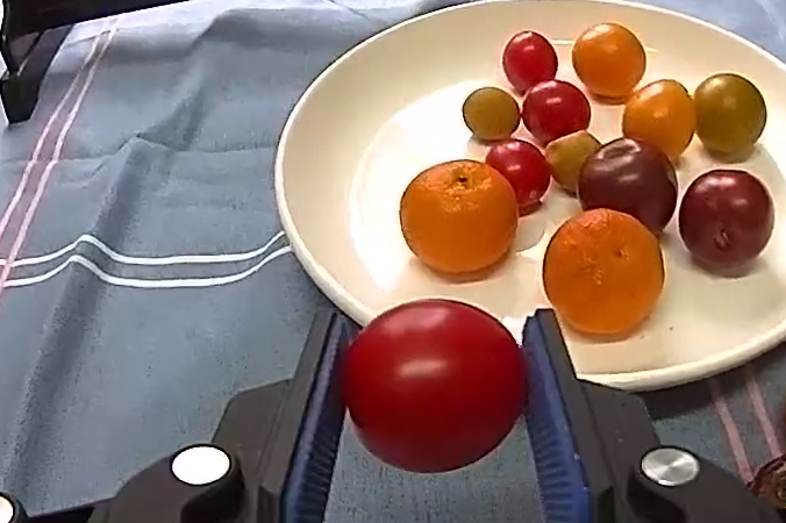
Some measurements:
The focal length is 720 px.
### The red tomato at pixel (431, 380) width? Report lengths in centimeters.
2.9

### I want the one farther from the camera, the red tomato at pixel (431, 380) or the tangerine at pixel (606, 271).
tangerine

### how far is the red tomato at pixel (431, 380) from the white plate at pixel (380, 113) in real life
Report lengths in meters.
0.258

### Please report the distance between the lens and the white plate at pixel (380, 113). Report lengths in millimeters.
354

